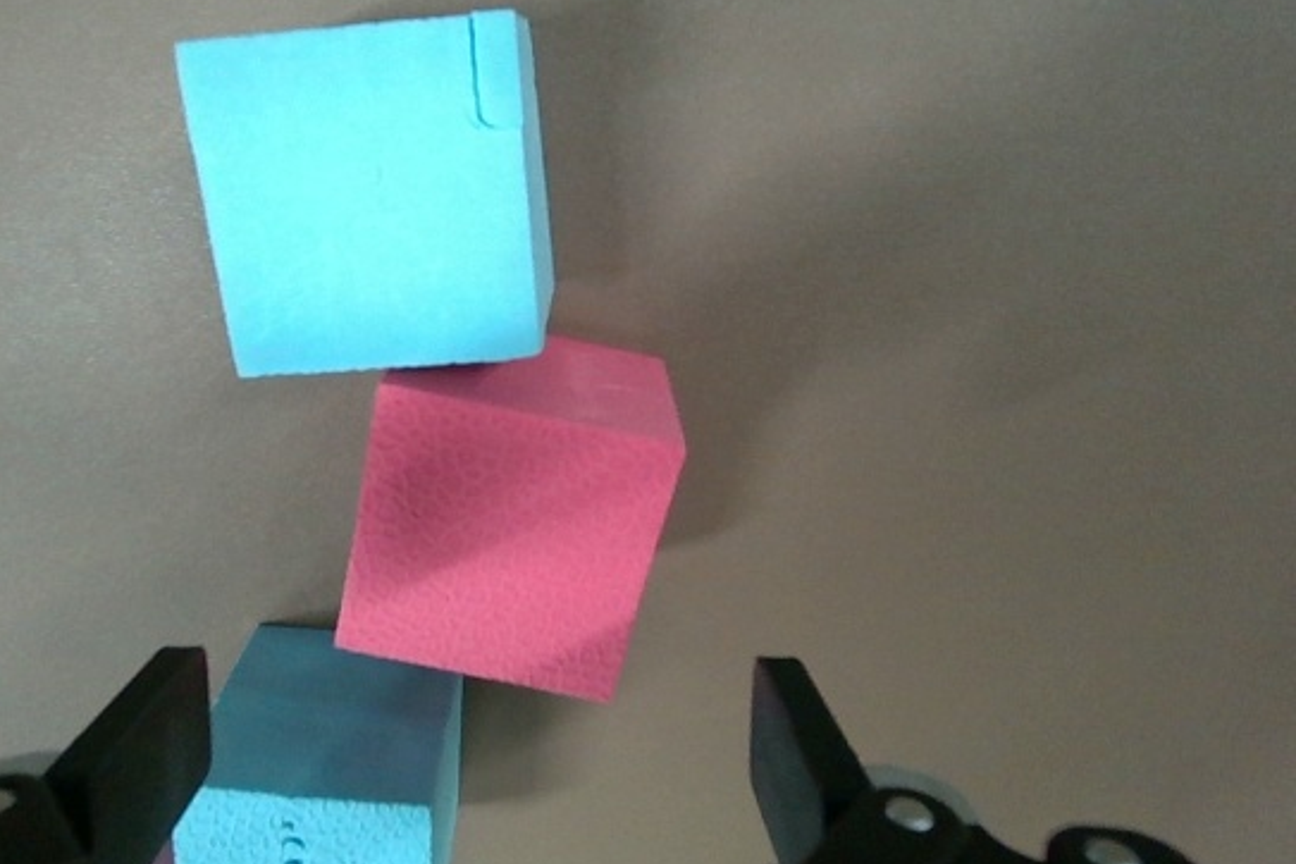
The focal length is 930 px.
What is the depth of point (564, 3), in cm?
20.8
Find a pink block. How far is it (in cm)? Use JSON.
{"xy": [519, 480], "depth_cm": 17.8}
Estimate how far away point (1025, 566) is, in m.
0.245
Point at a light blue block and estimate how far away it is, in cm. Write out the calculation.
Pixel: (371, 153)
Edges: (351, 27), (386, 366)
Apparent span = sqrt((386 - 351)**2 + (366 - 27)**2) = 341 px
True span ~ 6.0 cm
Depth = focal length * true span / apparent span = 930 * 6.0 / 341 = 16.4 cm
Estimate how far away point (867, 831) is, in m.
0.102
